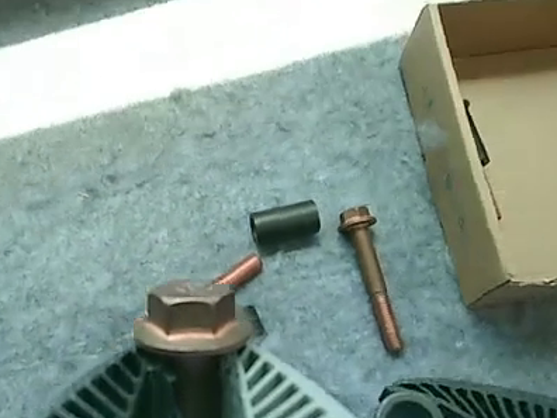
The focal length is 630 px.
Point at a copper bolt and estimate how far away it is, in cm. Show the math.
Location: (357, 218)
Opposite edges: (354, 207), (383, 342)
Span in pixels = √((383 − 354)² + (342 − 207)²) = 138 px
Real span ≈ 7.1 cm
Depth = focal length × real span / span in pixels = 630 × 7.1 / 138 = 32.4 cm
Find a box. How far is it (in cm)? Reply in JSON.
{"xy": [536, 89], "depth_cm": 36.8}
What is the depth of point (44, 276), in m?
0.34
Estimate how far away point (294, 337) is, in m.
0.32
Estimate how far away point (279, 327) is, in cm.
32.4
